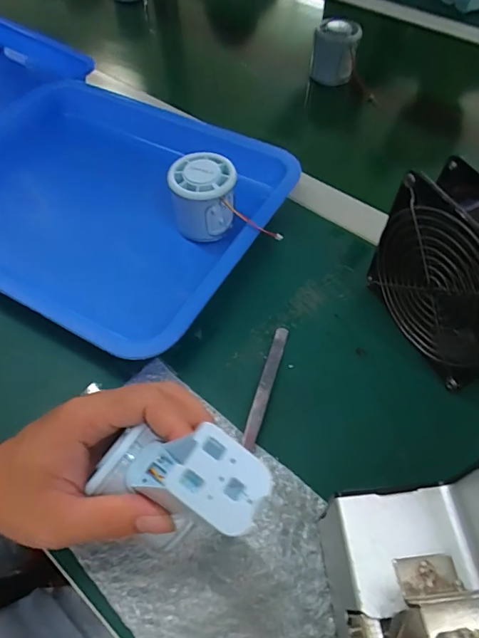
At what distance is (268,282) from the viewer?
35.3 cm

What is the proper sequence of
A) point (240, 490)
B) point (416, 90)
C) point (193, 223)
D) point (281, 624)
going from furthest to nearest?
point (416, 90), point (193, 223), point (281, 624), point (240, 490)

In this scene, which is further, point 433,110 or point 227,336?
point 433,110

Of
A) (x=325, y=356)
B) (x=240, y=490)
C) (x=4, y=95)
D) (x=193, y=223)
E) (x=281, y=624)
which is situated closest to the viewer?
(x=240, y=490)

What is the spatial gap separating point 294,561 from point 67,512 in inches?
5.15

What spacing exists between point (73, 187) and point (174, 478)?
1.816 ft

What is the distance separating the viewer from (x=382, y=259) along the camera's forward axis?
0.327 metres

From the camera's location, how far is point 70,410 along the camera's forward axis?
0.753ft

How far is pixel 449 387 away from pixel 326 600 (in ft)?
0.541

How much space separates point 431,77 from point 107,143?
966 millimetres

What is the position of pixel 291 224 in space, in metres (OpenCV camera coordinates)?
(0.046, -0.083, 0.377)

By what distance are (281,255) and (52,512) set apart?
25.1 centimetres

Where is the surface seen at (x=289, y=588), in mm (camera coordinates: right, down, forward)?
(28, 153, 242)

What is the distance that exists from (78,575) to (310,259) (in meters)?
0.283

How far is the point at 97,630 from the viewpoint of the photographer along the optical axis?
1.256ft

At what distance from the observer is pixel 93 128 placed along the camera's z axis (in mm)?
499

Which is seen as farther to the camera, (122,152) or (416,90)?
(416,90)

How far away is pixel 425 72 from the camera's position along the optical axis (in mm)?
1079

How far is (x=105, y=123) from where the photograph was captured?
19.02 inches

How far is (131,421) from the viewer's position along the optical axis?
0.228 m

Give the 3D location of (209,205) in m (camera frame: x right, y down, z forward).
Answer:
(-0.025, -0.094, 0.352)

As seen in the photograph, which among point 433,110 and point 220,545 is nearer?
point 220,545

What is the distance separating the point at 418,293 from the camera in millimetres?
302
